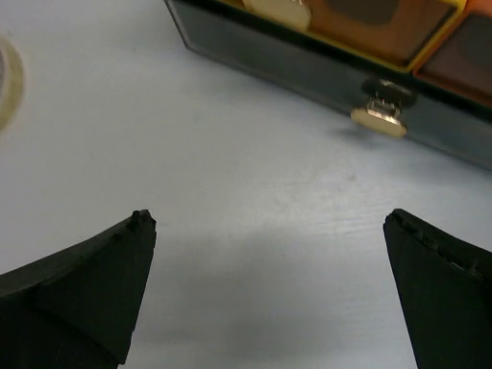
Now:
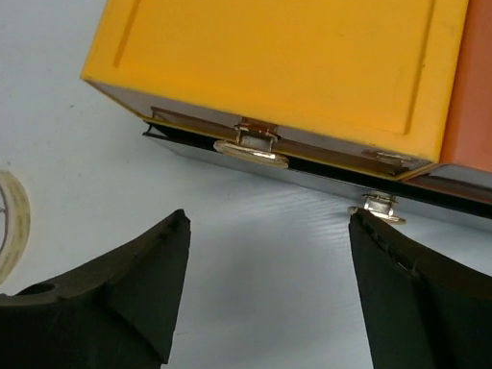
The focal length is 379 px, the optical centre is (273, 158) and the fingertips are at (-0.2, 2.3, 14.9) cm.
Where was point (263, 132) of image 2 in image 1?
out of view
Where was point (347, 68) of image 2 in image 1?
out of view
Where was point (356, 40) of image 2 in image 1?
out of view
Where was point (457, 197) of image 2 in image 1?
[463, 98]
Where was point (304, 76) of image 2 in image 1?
out of view
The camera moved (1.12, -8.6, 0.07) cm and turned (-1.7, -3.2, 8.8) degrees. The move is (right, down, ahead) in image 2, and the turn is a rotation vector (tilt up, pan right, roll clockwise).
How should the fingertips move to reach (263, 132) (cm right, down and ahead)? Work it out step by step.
Match in image 1: out of view, so can't triangulate
Estimated depth ~ 18.0 cm
Right of the camera = (x - centre x) * depth / focal length = (263 - 273) * 18.0 / 379 = -0.5 cm
Down from the camera = (y - centre y) * depth / focal length = (132 - 158) * 18.0 / 379 = -1.2 cm
Offset = (right, down, depth) - fingertips = (-0.5, -1.2, 18.0) - (-0.2, 2.3, 14.9) = (-0.3, -3.5, 3.1) cm
Would closing now pinch that exact spot? no
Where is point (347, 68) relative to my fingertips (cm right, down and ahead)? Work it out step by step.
Match in image 1: out of view, so can't triangulate
Estimated depth ~ 16.8 cm
Right of the camera = (x - centre x) * depth / focal length = (347 - 273) * 16.8 / 379 = 3.3 cm
Down from the camera = (y - centre y) * depth / focal length = (68 - 158) * 16.8 / 379 = -4.0 cm
Offset = (right, down, depth) - fingertips = (3.3, -4.0, 16.8) - (-0.2, 2.3, 14.9) = (3.5, -6.3, 1.9) cm
Would closing now pinch that exact spot? no
